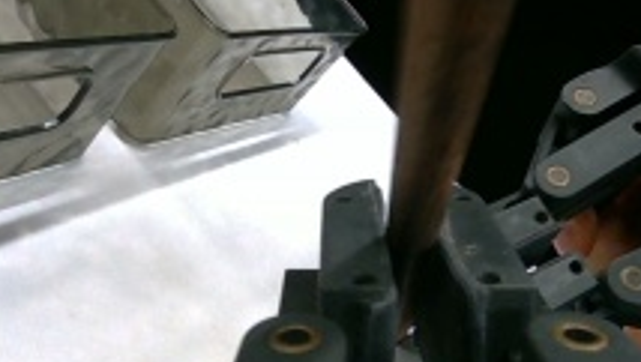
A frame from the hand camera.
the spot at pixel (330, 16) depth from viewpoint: 407 mm
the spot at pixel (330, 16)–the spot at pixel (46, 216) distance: 223 mm
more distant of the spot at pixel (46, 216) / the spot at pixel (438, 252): The spot at pixel (46, 216)
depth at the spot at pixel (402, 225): 85 mm
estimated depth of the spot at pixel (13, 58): 188 mm
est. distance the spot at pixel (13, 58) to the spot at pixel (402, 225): 148 mm
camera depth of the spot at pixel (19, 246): 237 mm
